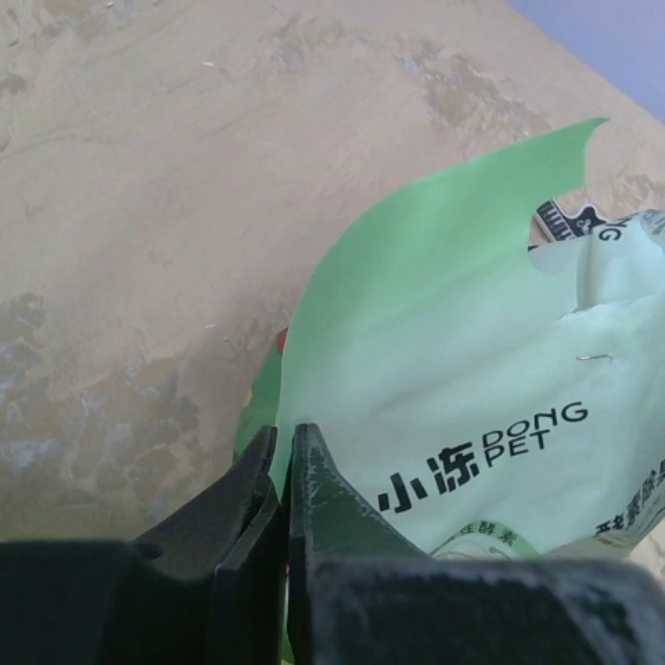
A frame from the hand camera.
The gap from the gripper tips to the bag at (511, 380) is around 6.2 centimetres.
